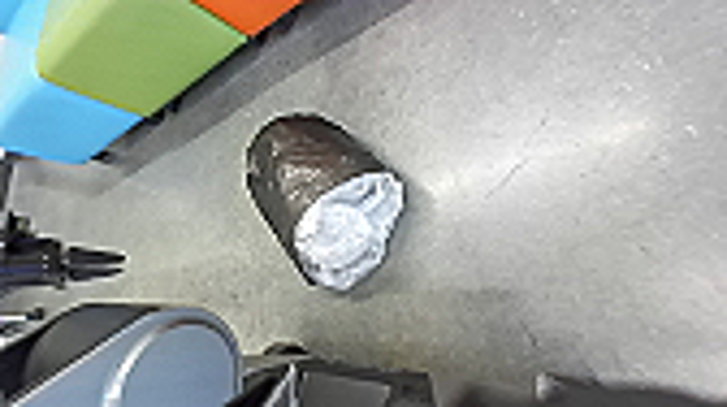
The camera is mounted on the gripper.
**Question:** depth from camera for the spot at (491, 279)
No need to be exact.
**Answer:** About 28 in

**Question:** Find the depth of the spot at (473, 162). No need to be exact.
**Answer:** About 30 in

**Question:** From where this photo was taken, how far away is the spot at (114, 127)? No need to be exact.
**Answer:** About 58 in

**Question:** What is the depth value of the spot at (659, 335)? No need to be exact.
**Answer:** About 22 in

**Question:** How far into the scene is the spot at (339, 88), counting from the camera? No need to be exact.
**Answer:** About 40 in

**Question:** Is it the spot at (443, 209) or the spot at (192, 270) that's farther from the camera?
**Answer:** The spot at (192, 270)

